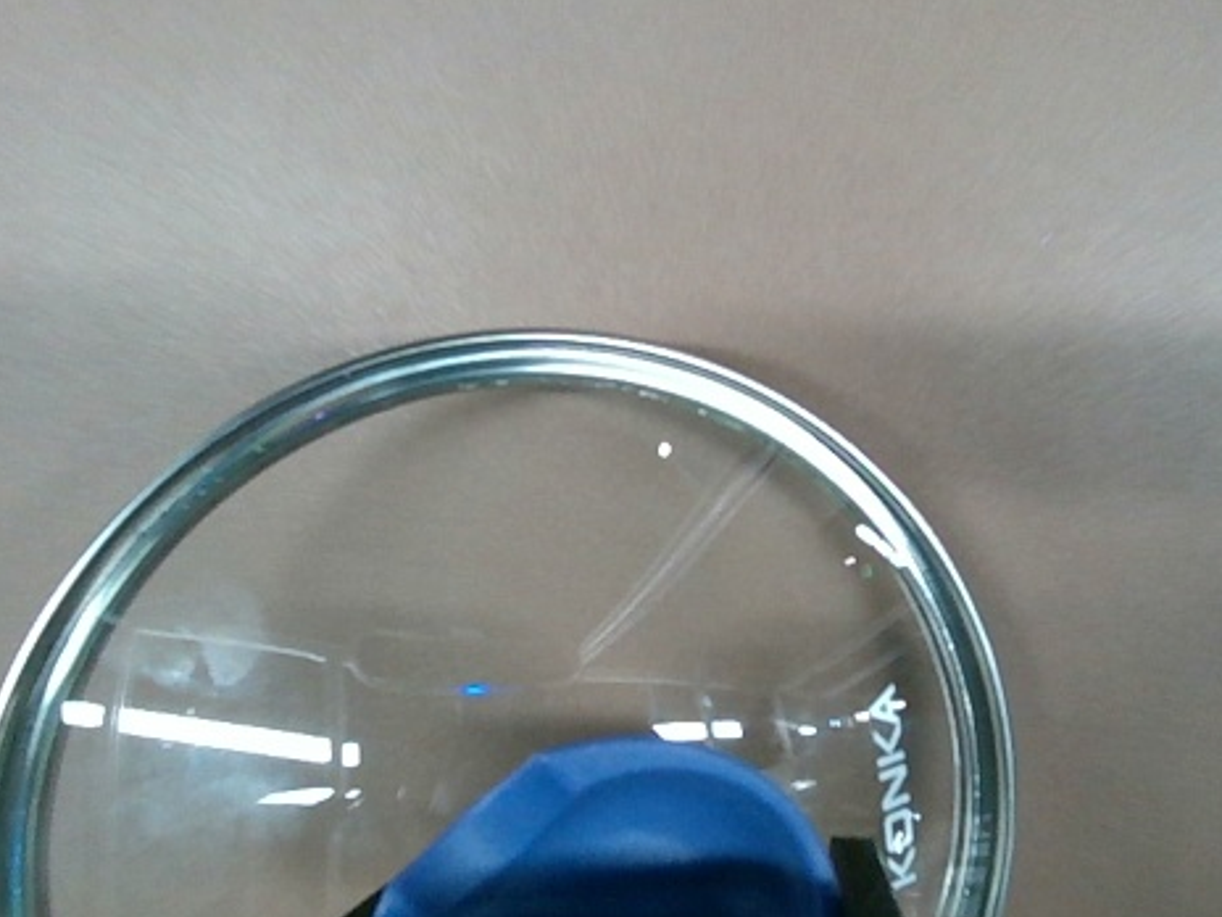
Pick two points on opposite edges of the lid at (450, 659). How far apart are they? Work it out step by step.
Physical span ~ 17.4 cm
Edge pixels: (4, 692), (978, 622)
Span in the image = sqrt((978 - 4)**2 + (692 - 622)**2) = 977 px
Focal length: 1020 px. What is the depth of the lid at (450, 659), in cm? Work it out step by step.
Distance = focal length * physical span / span in the image = 1020 * 17.4 / 977 = 18.2 cm
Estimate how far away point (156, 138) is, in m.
0.187
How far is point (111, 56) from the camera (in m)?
0.184
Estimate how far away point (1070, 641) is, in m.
0.206
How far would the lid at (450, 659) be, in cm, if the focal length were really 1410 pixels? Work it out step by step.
Distance = focal length * physical span / span in the image = 1410 * 17.4 / 977 = 25.1 cm
